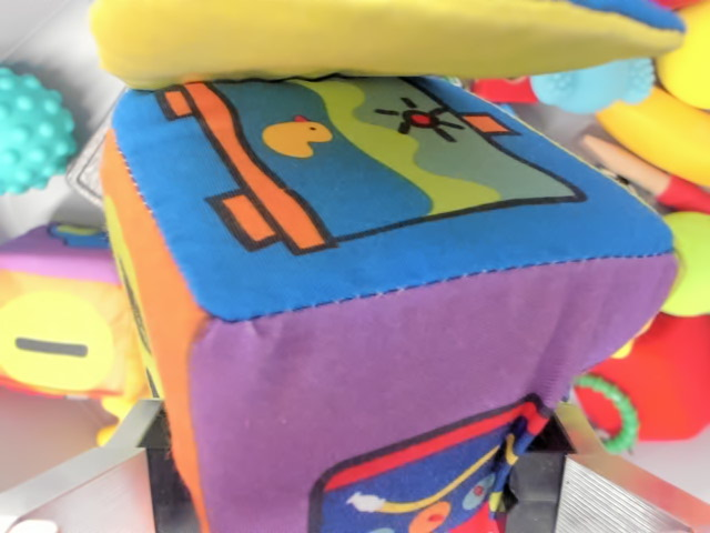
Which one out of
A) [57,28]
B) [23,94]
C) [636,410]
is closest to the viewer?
[23,94]

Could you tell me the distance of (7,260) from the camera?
293mm

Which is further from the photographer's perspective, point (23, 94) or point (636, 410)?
point (636, 410)

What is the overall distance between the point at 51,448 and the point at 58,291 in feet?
0.362

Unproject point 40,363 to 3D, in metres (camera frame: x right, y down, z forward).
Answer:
(-0.177, 0.052, 0.310)

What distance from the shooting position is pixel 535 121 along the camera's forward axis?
33.7cm

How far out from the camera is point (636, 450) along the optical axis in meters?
0.389

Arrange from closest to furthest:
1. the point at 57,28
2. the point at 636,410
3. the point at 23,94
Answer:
the point at 23,94
the point at 57,28
the point at 636,410

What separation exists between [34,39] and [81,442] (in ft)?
0.807

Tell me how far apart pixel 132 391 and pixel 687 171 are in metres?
0.338

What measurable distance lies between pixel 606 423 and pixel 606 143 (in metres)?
0.182

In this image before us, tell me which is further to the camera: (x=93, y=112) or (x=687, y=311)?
(x=93, y=112)

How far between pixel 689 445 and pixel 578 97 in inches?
9.65

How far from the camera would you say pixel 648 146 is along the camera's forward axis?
31.6 cm

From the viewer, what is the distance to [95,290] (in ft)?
0.971

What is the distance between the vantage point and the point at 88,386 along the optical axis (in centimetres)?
31.5

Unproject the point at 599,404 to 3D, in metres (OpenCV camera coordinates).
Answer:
(0.153, 0.089, 0.366)

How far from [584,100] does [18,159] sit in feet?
0.961

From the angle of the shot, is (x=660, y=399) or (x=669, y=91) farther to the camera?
(x=660, y=399)

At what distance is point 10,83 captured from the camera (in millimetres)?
298

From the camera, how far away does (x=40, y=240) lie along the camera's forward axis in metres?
0.316

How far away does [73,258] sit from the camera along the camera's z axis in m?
0.299

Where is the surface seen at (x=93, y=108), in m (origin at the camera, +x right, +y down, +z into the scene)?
(-0.162, -0.095, 0.339)
